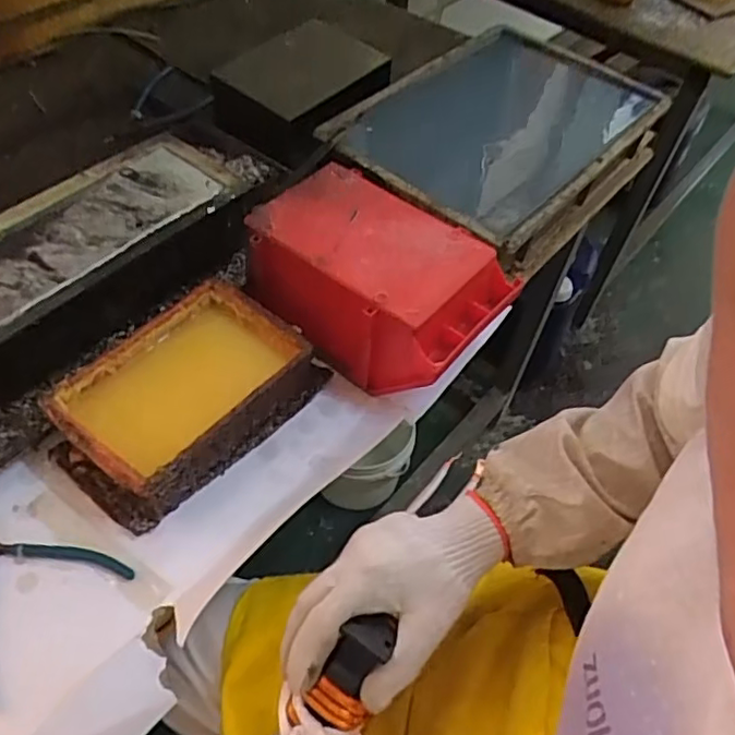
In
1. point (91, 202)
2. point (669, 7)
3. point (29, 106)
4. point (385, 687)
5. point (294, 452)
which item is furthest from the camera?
point (669, 7)

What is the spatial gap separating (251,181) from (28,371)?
0.976 ft

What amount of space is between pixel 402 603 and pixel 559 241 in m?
0.602

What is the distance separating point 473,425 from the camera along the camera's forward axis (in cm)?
144.3

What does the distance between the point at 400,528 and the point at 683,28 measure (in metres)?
1.299

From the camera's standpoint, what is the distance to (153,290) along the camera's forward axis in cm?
68.1

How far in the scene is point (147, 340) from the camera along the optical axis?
606mm

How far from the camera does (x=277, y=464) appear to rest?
60.5 cm

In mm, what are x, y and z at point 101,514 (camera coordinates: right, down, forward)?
(-222, 122, 560)

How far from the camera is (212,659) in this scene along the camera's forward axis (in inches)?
21.75

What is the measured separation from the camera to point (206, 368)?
2.033 ft

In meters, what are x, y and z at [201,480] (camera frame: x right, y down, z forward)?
(-0.145, 0.098, 0.585)

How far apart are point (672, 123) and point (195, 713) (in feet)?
4.016

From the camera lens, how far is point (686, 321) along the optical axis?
6.354 ft

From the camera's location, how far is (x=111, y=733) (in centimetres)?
47.9

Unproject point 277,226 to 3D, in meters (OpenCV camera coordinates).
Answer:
(-0.085, -0.134, 0.635)

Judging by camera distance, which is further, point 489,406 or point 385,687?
point 489,406

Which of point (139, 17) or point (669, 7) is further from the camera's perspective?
point (669, 7)

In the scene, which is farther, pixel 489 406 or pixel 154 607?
pixel 489 406

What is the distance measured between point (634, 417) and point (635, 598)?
197 millimetres

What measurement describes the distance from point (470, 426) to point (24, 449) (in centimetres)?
99.3

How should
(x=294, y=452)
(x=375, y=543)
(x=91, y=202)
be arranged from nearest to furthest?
(x=375, y=543) < (x=294, y=452) < (x=91, y=202)

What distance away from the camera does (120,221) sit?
2.167 feet
